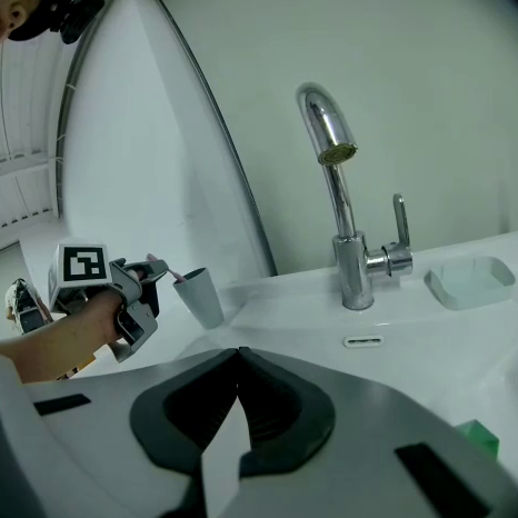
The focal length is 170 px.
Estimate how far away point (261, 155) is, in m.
0.398
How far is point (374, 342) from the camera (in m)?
0.169
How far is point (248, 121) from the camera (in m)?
0.376
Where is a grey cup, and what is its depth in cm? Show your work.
Pixel: (197, 292)
Edge pixels: (188, 306), (216, 293)
Size in pixels = sqrt((216 - 188)^2 + (306 - 293)^2) = 31 px
Real size ≈ 6.3 cm
Distance from the camera = focal length * real size / size in pixels = 170 * 6.3 / 31 = 34.5 cm
